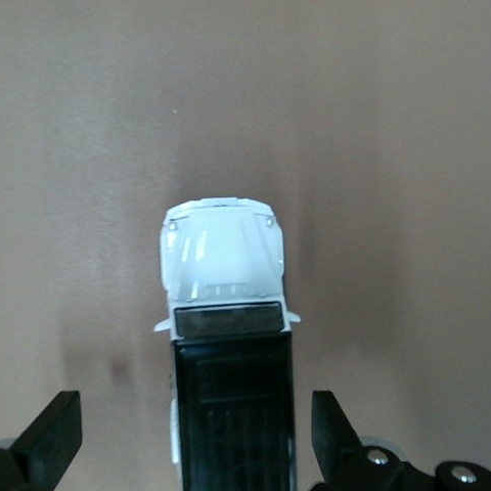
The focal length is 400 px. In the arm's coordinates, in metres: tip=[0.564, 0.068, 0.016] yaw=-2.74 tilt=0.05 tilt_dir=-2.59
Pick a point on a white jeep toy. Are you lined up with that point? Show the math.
White jeep toy: at (227, 358)
Spot straight below the gripper: (197, 399)
Gap right in the picture ≈ 0.012 m
Gap up in the picture ≈ 0.025 m
Picture right, in the arm's axes = (cos(yaw), sin(yaw)) = (cos(-2.74), sin(-2.74)) = (-0.920, -0.391)
Picture up, in the arm's axes = (-sin(yaw), cos(yaw)) = (0.391, -0.920)
Move = gap right · picture right + gap up · picture up = 0.012 · (-0.920, -0.391) + 0.025 · (0.391, -0.920) = (-0.001, -0.028) m
Goal = tip + move = (0.564, 0.068) + (-0.001, -0.028) = (0.563, 0.040) m
Distance to move = √((-0.001)² + (-0.028)²) = 0.028 m
Lined up (within 0.02 m)? 0.028 ≥ 0.02, so no
